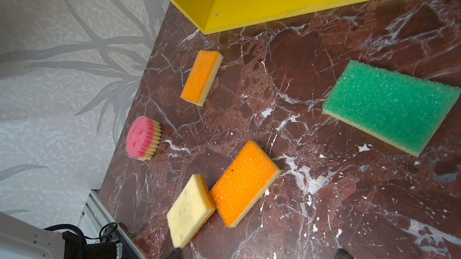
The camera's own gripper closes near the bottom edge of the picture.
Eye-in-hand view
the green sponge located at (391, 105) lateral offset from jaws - Right 0.15 m
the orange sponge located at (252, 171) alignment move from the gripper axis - Left 0.01 m, down 0.07 m
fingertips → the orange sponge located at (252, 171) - 0.19 m
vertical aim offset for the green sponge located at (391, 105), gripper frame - Up 0.03 m
